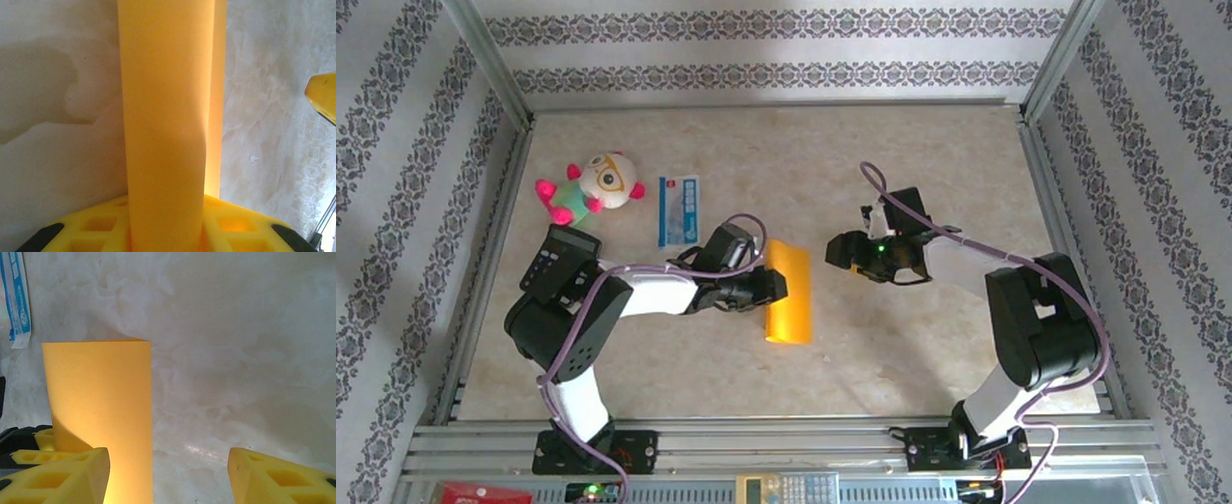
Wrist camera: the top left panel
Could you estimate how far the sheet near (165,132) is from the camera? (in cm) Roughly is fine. Around 6cm.
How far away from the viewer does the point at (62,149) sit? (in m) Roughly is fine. The depth is 0.07m.
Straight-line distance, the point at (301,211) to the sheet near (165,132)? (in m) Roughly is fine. Best guess: 0.34m.
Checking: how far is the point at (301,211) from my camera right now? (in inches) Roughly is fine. Roughly 12in from the viewpoint.
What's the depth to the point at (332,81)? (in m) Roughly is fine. Maybe 0.15m.
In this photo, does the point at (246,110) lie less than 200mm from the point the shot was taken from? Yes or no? Yes
